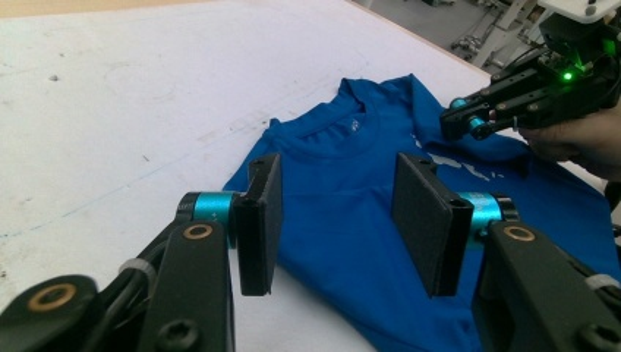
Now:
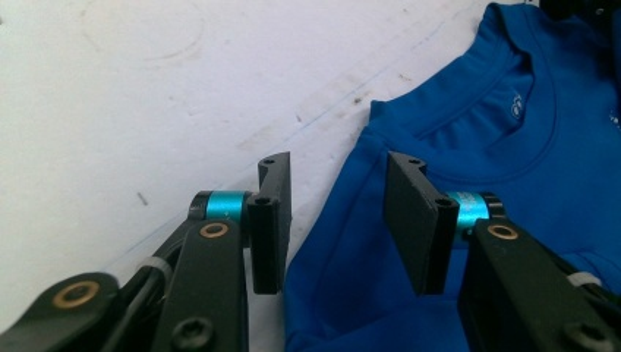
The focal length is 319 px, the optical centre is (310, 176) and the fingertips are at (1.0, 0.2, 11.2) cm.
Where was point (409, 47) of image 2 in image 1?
[296, 99]
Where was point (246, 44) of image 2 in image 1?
[201, 94]
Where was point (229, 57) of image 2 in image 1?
[190, 100]
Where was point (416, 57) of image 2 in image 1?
[299, 104]
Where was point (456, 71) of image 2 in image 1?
[321, 110]
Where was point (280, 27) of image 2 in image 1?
[220, 87]
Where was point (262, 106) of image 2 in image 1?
[210, 122]
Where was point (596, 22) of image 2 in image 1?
[402, 89]
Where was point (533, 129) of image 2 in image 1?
[364, 137]
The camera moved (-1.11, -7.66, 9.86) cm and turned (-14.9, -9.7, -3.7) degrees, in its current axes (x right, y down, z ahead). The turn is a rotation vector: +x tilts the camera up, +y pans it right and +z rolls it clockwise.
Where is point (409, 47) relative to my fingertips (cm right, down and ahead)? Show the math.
In image 1: (296, 99)
Lens distortion: small
Corrected for the turn = (296, 99) rotated by (14.9, 9.7, 3.7) degrees = (360, 3)
Shift in x = 360 − 409 = -49 px
Pixels from centre = 360 − 310 = 50 px
Depth = (focal length × move right − pixels from centre × move ahead) / shift = (319 × (-1.11) − 50 × 9.86) / (-49) = (-354.09 − 493) / (-49) = -847.09 / (-49) = 17.3 cm
Right of the camera = (x − centre x) × depth / focal length = (409 − 310) × 17.3 / 319 = 5.4 cm
Down from the camera = (y − centre y) × depth / focal length = (47 − 176) × 17.3 / 319 = -7.0 cm
From the fingertips = (right, down, depth) − fingertips = (5.4, -7.0, 17.3) − (1.0, 0.2, 11.2) = (4.4, -7.2, 6.1) cm
Between the fingers? no
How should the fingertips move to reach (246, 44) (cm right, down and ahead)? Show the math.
In image 1: (201, 94)
Lens distortion: small
Corrected for the turn = (201, 94) rotated by (14.9, 9.7, 3.7) degrees = (259, -3)
Shift in y = -3 − 44 = -47 px
Pixels from centre = -3 − 176 = -179 px
Depth = (focal length × move down − pixels from centre × move ahead) / shift = (319 × (-7.66) − (-179) × 9.86) / (-47) = (-2443.54 − (-1764.94)) / (-47) = -678.6 / (-47) = 14.4 cm
Right of the camera = (x − centre x) × depth / focal length = (246 − 310) × 14.4 / 319 = -2.9 cm
Down from the camera = (y − centre y) × depth / focal length = (44 − 176) × 14.4 / 319 = -6.0 cm
From the fingertips = (right, down, depth) − fingertips = (-2.9, -6.0, 14.4) − (1.0, 0.2, 11.2) = (-3.9, -6.2, 3.2) cm
Between the fingers? no
